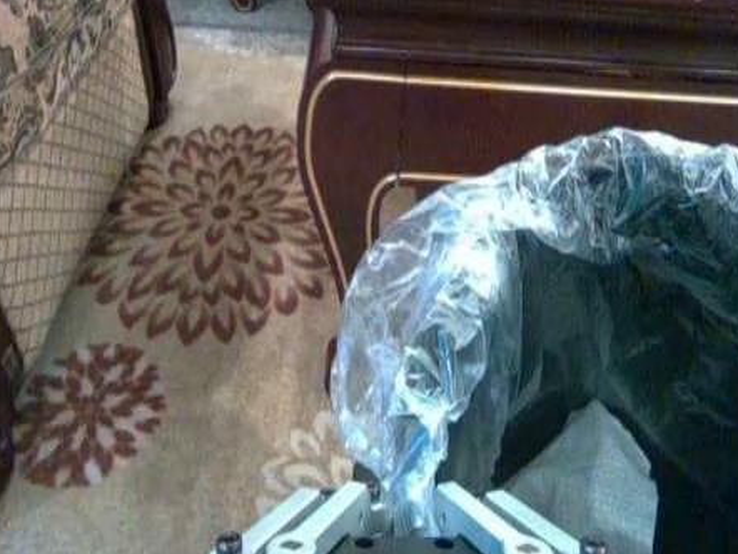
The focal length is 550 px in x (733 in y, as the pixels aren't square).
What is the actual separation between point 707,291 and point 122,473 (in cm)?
73.7

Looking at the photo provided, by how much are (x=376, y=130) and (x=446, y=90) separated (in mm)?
85

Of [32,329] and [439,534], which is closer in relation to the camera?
[439,534]

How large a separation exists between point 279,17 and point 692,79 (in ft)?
4.530

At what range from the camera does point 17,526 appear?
0.687m

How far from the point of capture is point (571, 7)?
54.3 cm

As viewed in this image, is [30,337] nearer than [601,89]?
No

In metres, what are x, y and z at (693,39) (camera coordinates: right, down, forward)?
(0.341, -0.188, 0.573)

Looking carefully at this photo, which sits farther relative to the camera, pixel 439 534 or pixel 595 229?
pixel 595 229

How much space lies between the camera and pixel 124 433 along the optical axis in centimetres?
78.3

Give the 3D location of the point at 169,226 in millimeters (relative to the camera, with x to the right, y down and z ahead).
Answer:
(-397, -76, 1074)

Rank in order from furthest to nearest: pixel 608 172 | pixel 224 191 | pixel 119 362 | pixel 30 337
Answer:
1. pixel 224 191
2. pixel 119 362
3. pixel 30 337
4. pixel 608 172

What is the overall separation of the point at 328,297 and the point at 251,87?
2.174 feet

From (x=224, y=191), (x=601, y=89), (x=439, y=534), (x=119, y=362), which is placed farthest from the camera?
(x=224, y=191)

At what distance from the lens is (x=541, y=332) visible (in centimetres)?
22.7

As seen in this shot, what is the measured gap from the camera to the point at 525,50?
58.0cm

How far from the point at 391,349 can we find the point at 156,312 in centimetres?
84.1

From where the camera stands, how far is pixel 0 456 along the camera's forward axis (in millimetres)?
692

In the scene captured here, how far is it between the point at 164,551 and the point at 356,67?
50.6 centimetres

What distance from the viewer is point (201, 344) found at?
89.1 cm

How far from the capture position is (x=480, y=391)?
0.572 feet

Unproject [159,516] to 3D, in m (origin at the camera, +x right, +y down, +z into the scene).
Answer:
(-0.278, 0.238, 0.708)

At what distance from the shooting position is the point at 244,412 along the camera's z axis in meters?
0.816
